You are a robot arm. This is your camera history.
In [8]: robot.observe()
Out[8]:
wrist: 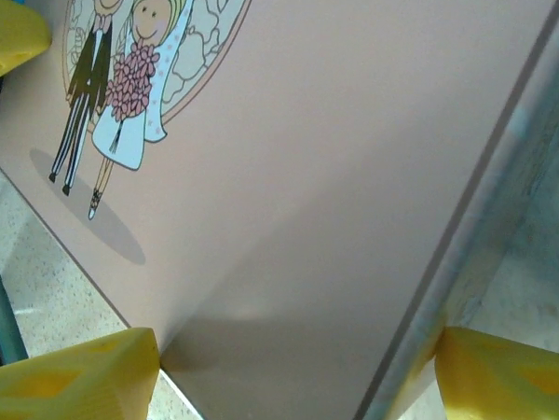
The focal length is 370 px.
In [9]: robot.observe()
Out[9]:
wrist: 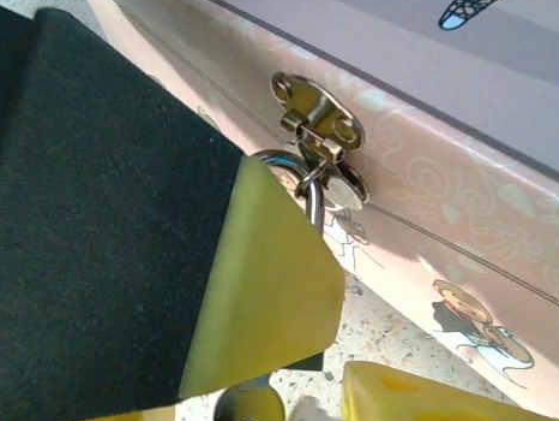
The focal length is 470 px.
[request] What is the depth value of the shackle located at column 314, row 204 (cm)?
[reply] about 10.2 cm
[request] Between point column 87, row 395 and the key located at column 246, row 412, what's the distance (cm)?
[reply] about 4.1 cm
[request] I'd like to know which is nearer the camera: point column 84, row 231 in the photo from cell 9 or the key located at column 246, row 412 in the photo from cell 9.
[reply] point column 84, row 231 in the photo from cell 9
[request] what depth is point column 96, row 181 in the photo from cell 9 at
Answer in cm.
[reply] about 6.0 cm
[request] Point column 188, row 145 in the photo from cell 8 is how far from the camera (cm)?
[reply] about 9.9 cm
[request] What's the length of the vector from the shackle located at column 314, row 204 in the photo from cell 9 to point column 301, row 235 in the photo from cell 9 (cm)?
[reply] about 2.5 cm
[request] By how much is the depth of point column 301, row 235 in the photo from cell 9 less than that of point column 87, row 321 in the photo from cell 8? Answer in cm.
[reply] 21.2 cm
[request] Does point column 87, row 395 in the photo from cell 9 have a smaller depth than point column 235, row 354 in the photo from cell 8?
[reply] yes
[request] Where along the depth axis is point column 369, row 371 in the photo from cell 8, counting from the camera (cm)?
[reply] about 6.6 cm
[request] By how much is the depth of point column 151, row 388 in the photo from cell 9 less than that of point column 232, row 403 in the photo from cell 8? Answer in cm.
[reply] 2.1 cm
